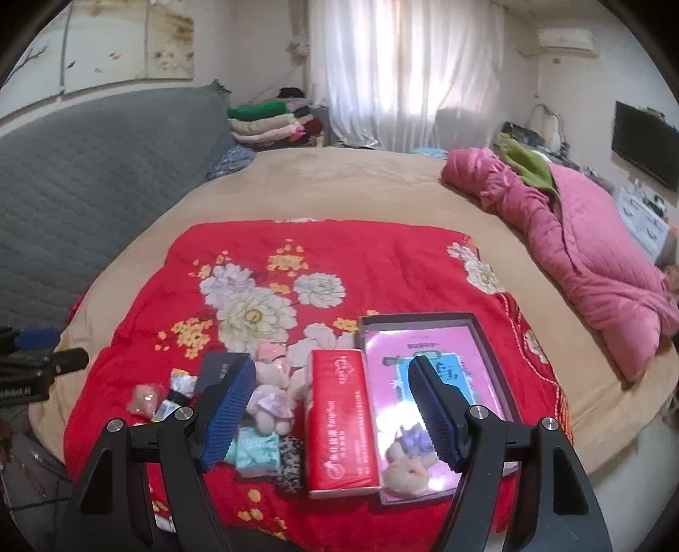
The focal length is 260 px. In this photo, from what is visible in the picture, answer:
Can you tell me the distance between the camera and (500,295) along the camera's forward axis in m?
0.504

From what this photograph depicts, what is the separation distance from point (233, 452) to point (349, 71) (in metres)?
2.921

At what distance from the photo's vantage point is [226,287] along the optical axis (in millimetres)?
552

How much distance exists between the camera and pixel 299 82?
2.083 metres

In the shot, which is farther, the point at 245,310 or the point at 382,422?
the point at 245,310

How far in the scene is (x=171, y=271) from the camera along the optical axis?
57.6 centimetres

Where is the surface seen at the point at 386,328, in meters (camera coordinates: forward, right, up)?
(0.450, 0.090, -0.067)

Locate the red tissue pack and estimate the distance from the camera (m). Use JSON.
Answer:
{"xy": [340, 421], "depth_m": 0.255}

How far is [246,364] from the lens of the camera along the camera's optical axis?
10.8cm

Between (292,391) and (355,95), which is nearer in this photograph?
(292,391)

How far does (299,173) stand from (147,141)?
74.6cm

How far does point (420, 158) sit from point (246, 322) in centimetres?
160.7

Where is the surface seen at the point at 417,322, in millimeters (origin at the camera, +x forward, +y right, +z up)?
(456, 150, -57)

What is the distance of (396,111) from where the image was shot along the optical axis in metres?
2.198

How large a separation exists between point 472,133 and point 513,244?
2.524 meters

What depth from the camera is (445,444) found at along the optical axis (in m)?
0.070

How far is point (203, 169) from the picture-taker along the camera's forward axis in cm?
120.2

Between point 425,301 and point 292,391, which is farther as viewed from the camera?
point 425,301
